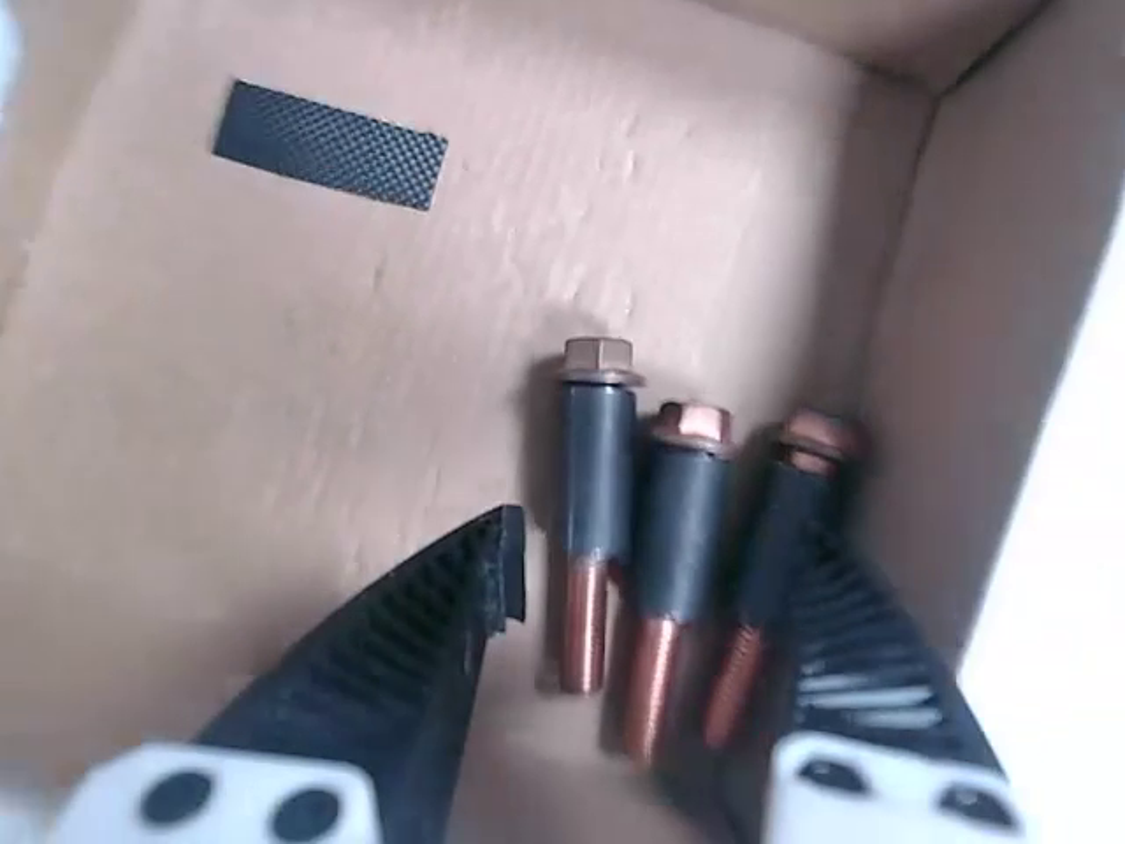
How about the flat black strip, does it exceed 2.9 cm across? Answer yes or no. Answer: no
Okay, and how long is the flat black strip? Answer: I'd put the flat black strip at 4.9 cm.
